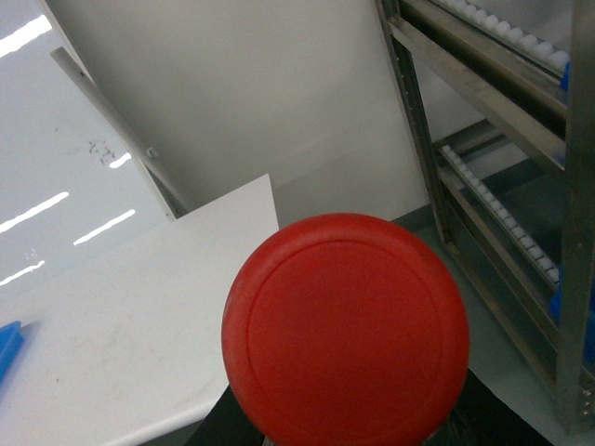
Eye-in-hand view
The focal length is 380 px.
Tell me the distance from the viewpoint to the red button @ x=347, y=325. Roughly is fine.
6 centimetres, roughly.

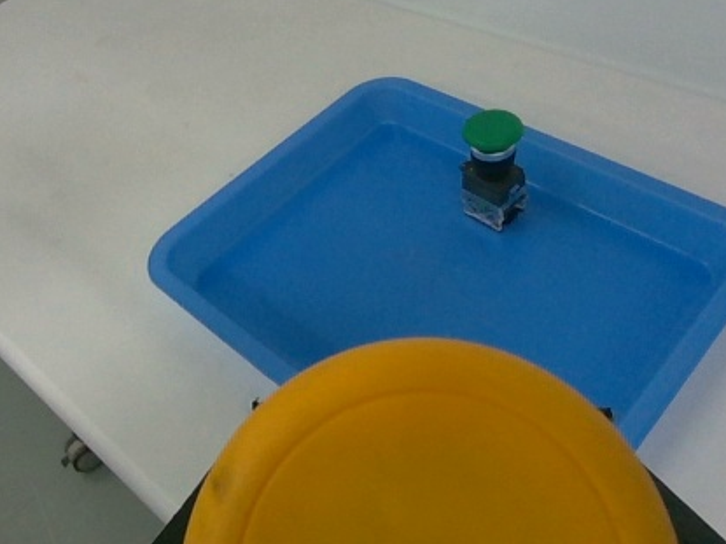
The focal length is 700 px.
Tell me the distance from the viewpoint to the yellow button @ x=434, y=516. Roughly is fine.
6 centimetres, roughly.

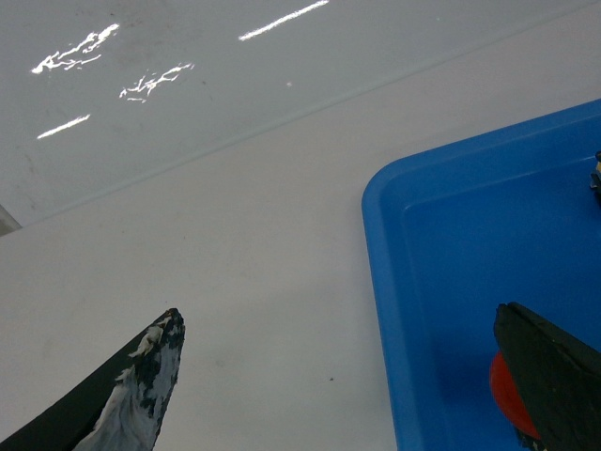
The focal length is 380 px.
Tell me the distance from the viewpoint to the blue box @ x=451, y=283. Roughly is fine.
24 centimetres, roughly.

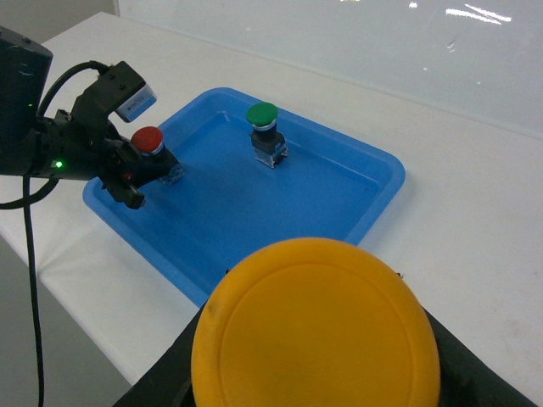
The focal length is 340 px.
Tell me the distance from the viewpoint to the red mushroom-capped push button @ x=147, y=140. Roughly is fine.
39 centimetres, roughly.

